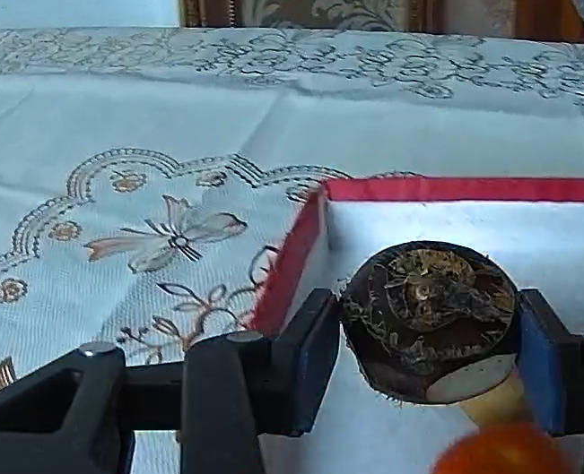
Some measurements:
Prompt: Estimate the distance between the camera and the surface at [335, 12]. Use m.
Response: 0.957 m

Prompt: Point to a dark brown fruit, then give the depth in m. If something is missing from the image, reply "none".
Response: [426, 336], 0.140 m

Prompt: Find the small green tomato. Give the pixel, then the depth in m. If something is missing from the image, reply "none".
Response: none

